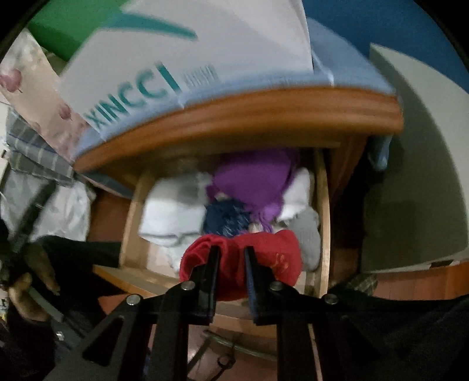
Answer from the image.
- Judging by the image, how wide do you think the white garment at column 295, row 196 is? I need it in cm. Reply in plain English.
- My estimate is 4.0 cm.
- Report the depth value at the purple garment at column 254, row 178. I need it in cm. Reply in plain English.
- Roughly 28.0 cm.
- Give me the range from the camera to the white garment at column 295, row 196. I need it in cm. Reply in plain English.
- Looks like 26.4 cm.
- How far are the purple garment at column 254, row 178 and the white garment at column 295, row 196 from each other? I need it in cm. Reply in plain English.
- Somewhere around 7.0 cm.
